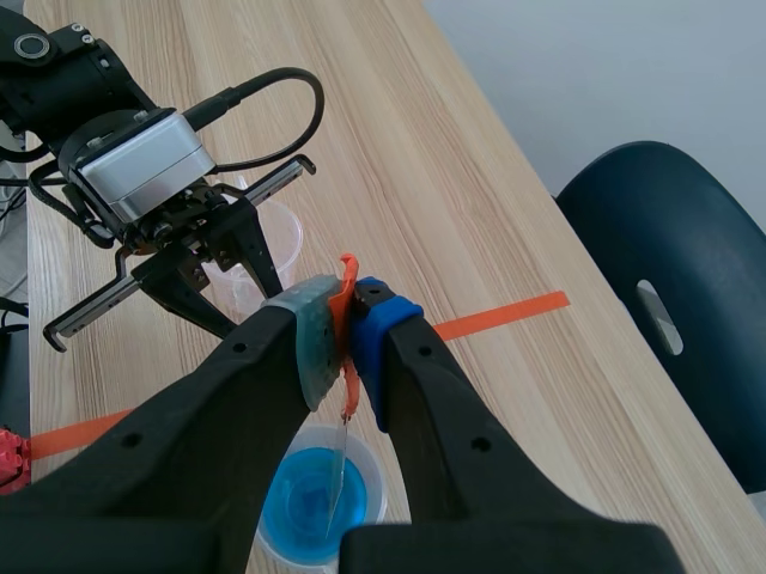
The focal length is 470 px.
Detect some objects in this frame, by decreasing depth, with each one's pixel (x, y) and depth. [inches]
1. dark blue chair: [648, 211], 23.6 in
2. clear plastic cup: [242, 307], 17.5 in
3. orange tape strip: [79, 434], 15.2 in
4. red plastic object: [14, 451], 14.2 in
5. clear plastic cup: [292, 529], 14.2 in

